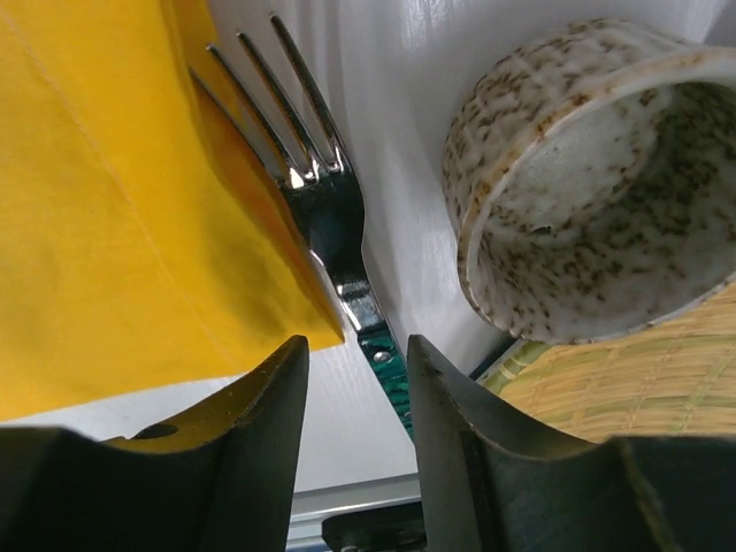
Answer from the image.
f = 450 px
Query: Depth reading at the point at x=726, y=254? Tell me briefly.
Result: Depth: 10.6cm.
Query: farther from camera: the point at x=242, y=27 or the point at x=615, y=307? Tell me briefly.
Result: Farther: the point at x=615, y=307
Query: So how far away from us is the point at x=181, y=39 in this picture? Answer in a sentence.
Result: It's roughly 9.3cm from the lens.
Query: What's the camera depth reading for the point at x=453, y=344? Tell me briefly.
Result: 17.7cm from the camera.
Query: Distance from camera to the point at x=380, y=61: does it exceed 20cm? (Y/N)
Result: N.
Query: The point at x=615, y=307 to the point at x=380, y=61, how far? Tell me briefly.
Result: Around 8.7cm.
